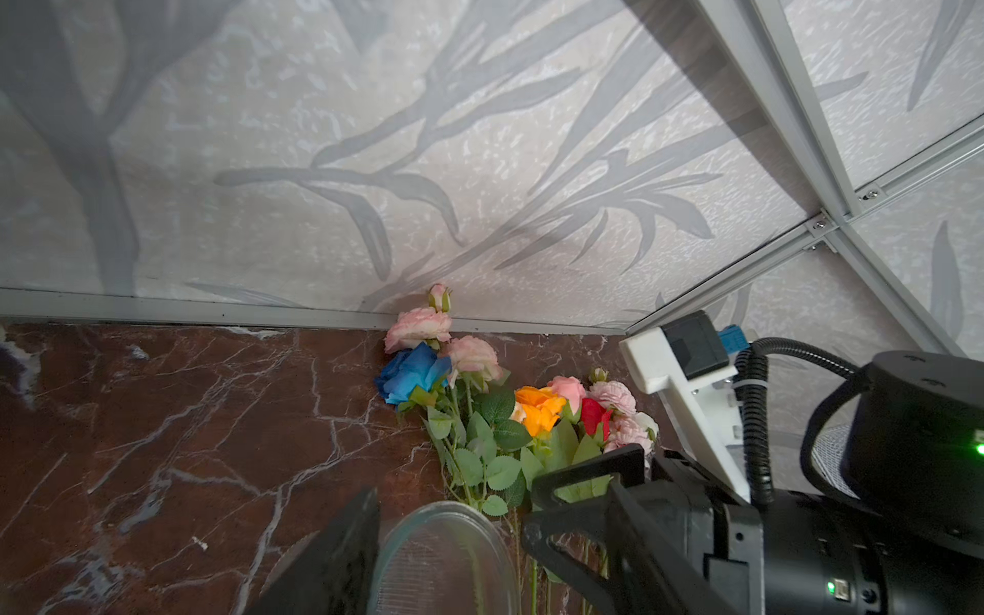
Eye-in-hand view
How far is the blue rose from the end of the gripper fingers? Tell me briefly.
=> About 0.254 meters from the blue rose.
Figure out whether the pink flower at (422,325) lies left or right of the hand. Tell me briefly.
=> Easy: left.
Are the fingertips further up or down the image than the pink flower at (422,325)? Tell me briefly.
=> The fingertips are further down in the image.
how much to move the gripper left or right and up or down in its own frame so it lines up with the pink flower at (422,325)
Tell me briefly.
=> Move 0.069 meters left and 0.095 meters down.
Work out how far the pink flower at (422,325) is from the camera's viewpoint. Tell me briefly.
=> 0.369 meters or so.
